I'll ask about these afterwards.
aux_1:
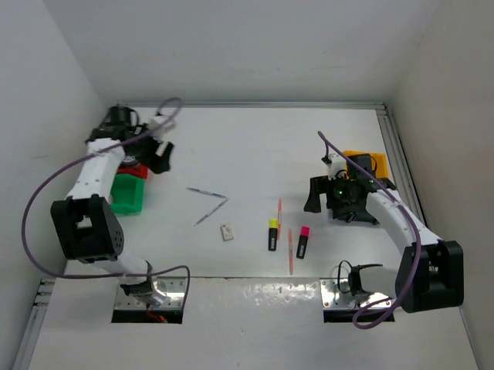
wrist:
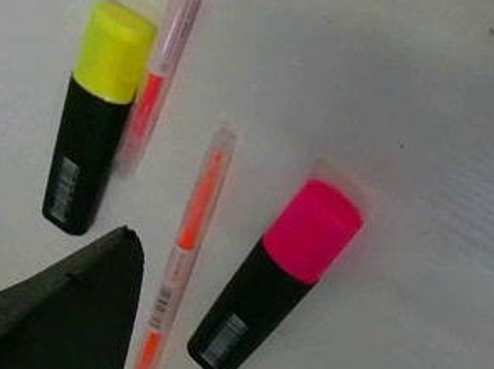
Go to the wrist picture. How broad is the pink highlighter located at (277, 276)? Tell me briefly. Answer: roughly 1.1 in
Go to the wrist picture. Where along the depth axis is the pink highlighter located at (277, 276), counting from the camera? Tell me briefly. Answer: Around 9.8 in.
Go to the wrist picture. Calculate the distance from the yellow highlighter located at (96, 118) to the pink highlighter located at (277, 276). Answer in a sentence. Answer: That's roughly 3.8 in.
